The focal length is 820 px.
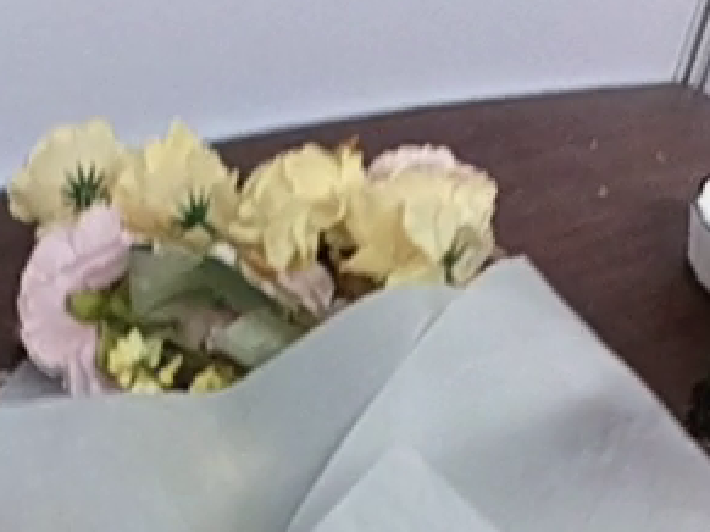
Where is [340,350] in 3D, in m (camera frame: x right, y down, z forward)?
(-0.005, 0.026, 0.255)

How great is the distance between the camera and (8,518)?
0.214 m

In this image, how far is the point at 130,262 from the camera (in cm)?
29.0

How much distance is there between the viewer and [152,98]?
558 mm

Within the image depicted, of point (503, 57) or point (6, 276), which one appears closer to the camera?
point (6, 276)

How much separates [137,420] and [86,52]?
34.1 centimetres

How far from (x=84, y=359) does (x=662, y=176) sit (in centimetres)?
47.5

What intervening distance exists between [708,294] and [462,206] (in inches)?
9.79

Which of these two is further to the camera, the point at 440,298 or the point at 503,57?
the point at 503,57

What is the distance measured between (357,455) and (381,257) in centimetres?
9.5

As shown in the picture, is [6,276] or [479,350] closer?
[479,350]

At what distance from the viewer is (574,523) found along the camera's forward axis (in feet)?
0.723

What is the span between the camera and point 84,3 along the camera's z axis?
49.5cm

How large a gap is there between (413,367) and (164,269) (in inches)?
4.03

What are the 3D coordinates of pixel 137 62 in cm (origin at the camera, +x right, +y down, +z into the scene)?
(-14.6, -14.1, 53.7)

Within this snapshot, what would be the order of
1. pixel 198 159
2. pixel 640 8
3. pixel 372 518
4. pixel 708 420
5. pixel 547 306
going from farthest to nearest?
pixel 640 8, pixel 198 159, pixel 547 306, pixel 372 518, pixel 708 420

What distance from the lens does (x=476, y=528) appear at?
7.58 inches

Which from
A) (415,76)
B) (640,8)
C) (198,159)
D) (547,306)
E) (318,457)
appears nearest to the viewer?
(318,457)

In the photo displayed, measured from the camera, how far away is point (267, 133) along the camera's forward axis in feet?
2.007

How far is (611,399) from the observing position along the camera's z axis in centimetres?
25.0

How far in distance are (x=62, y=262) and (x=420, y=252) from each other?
138mm

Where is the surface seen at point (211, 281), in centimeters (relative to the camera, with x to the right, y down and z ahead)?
(-5.2, 0.5, 29.3)

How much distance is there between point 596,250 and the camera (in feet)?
1.653
